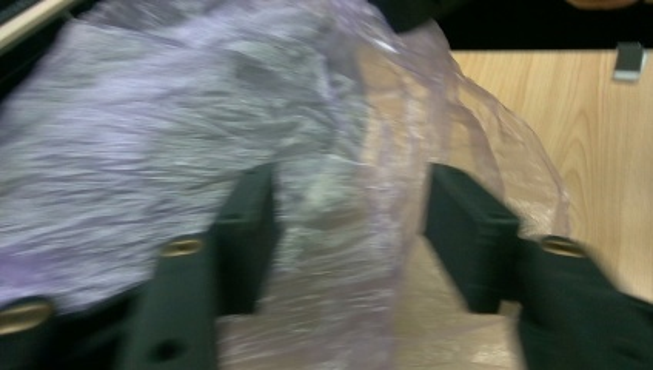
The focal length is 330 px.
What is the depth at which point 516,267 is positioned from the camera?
0.233 feet

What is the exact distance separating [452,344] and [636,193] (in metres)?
0.200

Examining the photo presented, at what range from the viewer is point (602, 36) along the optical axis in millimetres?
387

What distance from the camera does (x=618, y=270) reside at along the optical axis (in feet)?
0.803

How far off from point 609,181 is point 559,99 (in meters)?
0.113

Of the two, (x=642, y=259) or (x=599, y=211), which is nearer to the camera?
(x=642, y=259)

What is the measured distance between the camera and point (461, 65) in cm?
44.0

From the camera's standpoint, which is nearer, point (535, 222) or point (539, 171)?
point (535, 222)

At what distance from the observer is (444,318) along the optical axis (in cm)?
25.9

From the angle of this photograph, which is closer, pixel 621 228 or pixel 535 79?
pixel 621 228

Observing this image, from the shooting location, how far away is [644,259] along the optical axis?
244 mm

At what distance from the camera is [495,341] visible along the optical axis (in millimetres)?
240

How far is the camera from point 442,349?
0.247 metres

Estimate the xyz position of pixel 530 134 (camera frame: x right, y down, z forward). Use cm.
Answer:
(21.2, -5.1, 34.1)

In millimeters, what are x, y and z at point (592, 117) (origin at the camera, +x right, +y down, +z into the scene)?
(267, -66, 331)

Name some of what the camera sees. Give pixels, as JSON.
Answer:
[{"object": "bag", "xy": [347, 191]}]

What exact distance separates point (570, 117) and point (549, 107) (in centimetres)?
2.5

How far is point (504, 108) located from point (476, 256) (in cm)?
35.8
